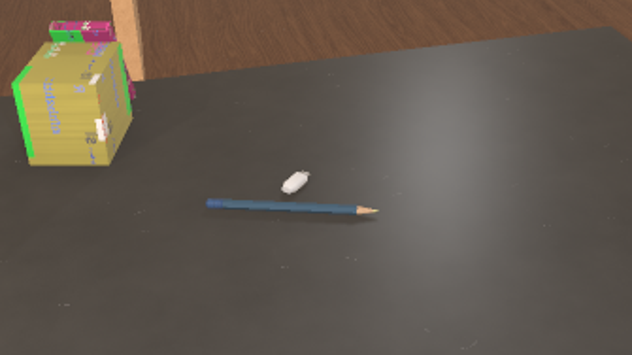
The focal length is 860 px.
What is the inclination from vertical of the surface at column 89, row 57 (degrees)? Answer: 90
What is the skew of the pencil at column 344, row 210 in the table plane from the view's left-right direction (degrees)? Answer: 7
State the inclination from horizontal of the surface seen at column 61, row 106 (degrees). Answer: 90
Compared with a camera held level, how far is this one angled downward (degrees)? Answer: 33
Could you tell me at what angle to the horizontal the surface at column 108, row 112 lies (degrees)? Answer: 89
